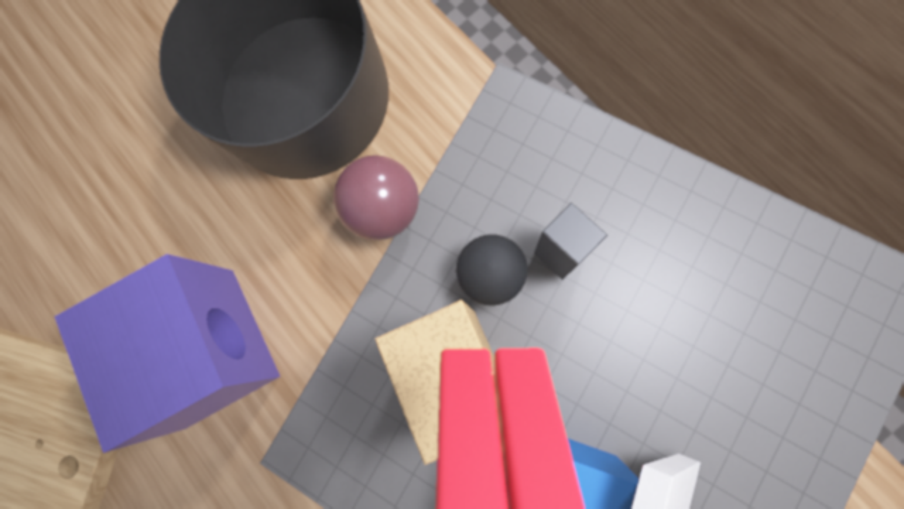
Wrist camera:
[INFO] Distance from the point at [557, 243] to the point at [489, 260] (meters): 0.04
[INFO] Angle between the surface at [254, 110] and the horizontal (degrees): 0
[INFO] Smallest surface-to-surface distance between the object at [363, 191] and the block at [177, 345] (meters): 0.09
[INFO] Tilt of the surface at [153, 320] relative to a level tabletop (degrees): 0
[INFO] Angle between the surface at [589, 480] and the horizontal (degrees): 0
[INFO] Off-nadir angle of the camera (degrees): 11
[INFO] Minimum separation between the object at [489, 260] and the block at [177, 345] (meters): 0.13
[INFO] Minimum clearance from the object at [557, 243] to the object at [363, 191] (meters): 0.08
